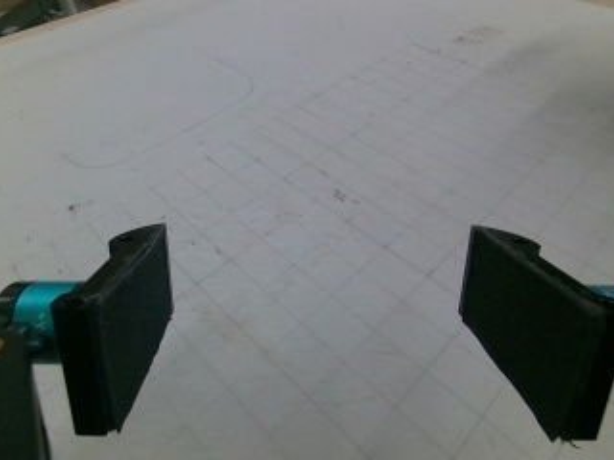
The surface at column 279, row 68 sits 0.326m from the camera.
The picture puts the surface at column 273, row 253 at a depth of 0.201m.
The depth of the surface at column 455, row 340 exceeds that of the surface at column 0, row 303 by 0.100m.
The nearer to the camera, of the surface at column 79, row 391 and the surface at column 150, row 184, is the surface at column 79, row 391.
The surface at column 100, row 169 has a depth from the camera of 0.239m.
